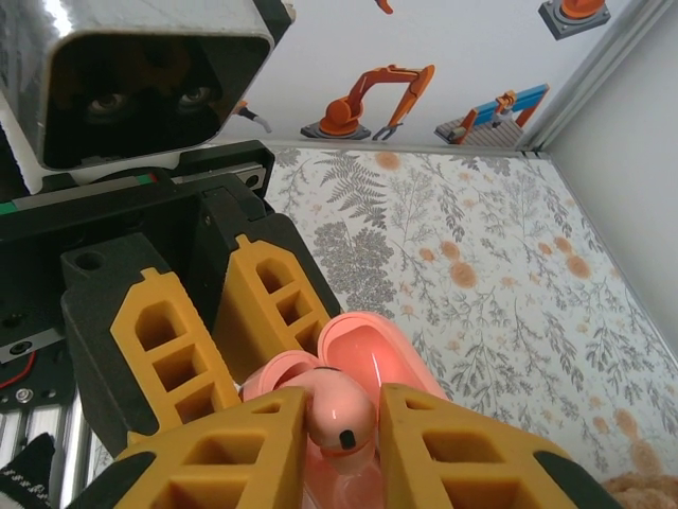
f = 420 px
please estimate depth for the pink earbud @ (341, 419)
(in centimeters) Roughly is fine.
8 centimeters
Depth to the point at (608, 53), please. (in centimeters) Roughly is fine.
66 centimeters
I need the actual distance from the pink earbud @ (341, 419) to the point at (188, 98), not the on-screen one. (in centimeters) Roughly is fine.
7 centimeters
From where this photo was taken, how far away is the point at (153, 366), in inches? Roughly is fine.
4 inches
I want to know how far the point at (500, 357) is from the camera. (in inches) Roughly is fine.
20 inches
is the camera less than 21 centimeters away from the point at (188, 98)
yes
